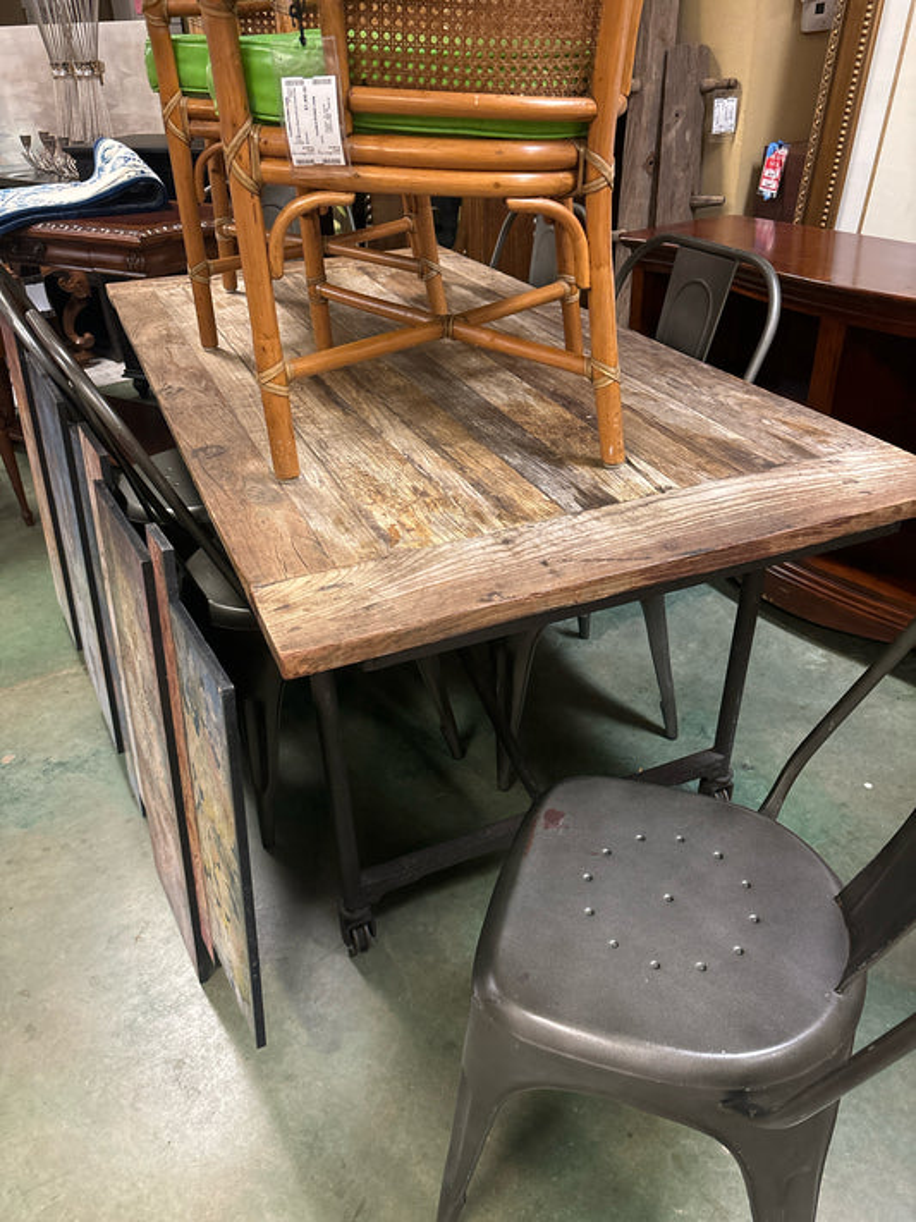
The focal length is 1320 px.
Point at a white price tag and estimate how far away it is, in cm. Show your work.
Position in the image: (313, 121)
Endpoints: (305, 78), (320, 164)
Apparent size = √((320 − 305)² + (164 − 78)²) = 87 px
Real size ≈ 9.6 cm
Distance from the camera = focal length × real size ÷ apparent size = 1320 × 9.6 ÷ 87 = 145.7 cm
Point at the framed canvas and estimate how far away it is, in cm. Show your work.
Position in the image: (208, 784)
Endpoints: (152, 526), (260, 1042)
Apparent size = √((260 − 152)² + (1042 − 526)²) = 527 px
Real size ≈ 57.2 cm
Distance from the camera = focal length × real size ÷ apparent size = 1320 × 57.2 ÷ 527 = 143.3 cm
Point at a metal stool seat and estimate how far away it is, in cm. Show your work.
Position in the image: (667, 935)
Endpoints: (495, 894), (860, 990)
Apparent size = √((860 − 495)² + (990 − 894)²) = 377 px
Real size ≈ 37.6 cm
Distance from the camera = focal length × real size ÷ apparent size = 1320 × 37.6 ÷ 377 = 131.6 cm
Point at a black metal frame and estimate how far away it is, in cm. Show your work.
Position in the image: (497, 714)
Endpoints: (337, 848), (889, 528)
Apparent size = √((889 − 337)² + (848 − 528)²) = 638 px
Real size ≈ 87.6 cm
Distance from the camera = focal length × real size ÷ apparent size = 1320 × 87.6 ÷ 638 = 181.2 cm
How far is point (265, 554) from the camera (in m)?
1.454
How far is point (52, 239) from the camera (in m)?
2.698
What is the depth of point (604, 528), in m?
1.505
